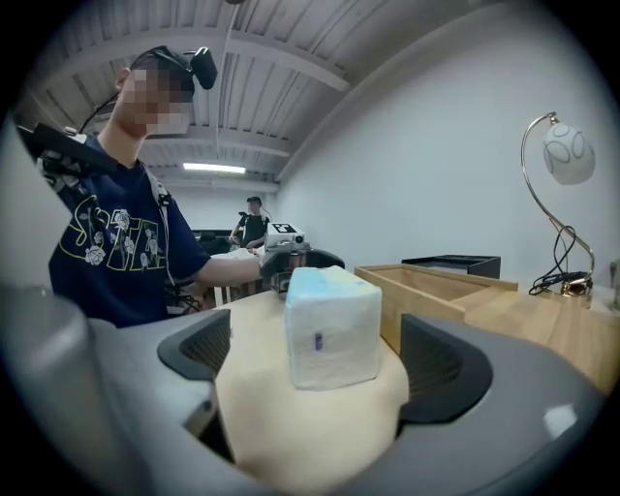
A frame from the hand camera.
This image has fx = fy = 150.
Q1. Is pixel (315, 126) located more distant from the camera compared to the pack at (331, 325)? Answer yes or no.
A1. Yes.

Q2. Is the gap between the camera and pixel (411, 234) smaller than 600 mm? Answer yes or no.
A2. No.

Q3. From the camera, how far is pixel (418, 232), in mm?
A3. 990 mm.

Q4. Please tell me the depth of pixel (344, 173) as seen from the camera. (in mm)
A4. 1628 mm.

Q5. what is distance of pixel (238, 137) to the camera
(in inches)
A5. 84.4 in.

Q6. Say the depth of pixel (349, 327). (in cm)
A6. 10.3 cm.

